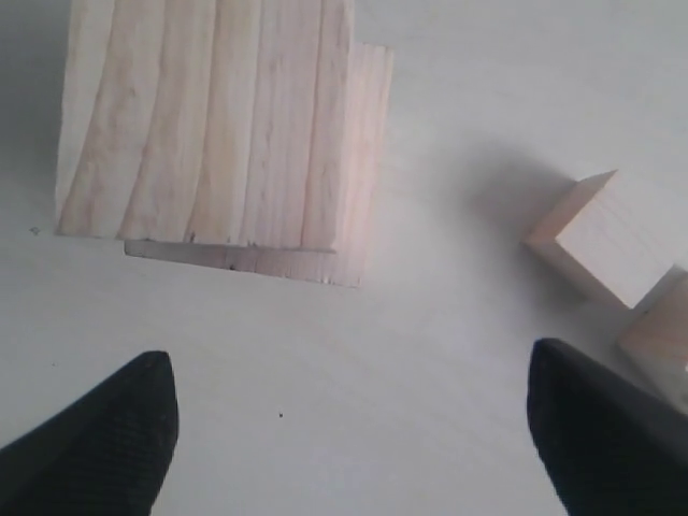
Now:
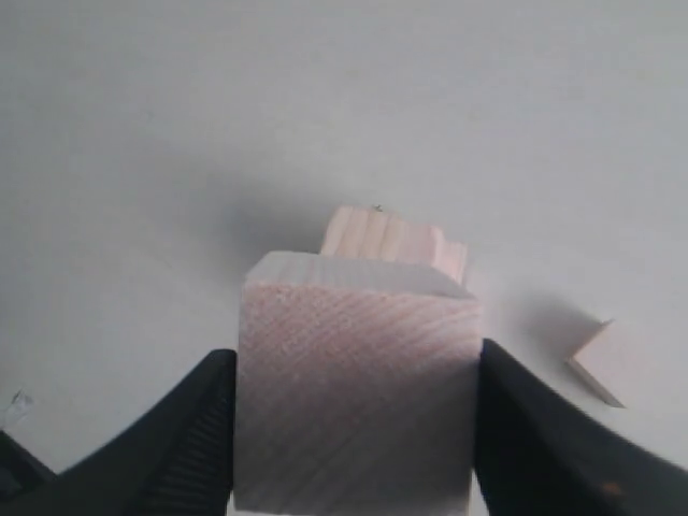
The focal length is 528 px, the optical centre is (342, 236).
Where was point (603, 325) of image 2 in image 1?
[586, 181]
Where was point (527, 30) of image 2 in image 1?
out of view
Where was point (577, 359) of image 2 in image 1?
[561, 243]
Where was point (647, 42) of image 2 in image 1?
out of view
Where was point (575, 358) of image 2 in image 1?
[557, 241]
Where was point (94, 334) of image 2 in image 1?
out of view
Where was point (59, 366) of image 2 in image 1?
out of view
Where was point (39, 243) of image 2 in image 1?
out of view
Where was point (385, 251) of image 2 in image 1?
[227, 39]
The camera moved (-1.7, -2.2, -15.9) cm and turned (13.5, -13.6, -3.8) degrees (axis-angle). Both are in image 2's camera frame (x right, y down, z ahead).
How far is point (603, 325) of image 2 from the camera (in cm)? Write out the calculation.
In image 1: (586, 181)
Lens distortion: small
With the camera's turn undone = (586, 181) rotated by (-13.5, 13.6, 3.8) degrees = (763, 332)
Parallax in x = 763 - 603 = 160 px
Pixels from centre = 763 - 342 = 421 px
Depth = (focal length * move right - pixels from centre * move ahead) / parallax = (528 * (-1.7) - 421 * (-15.9)) / 160 = (-897.6 - (-6693.9)) / 160 = 5796.3 / 160 = 36.2 cm
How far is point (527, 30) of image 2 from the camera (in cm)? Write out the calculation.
In image 1: out of view, so can't triangulate
Depth by eye: about 45.2 cm
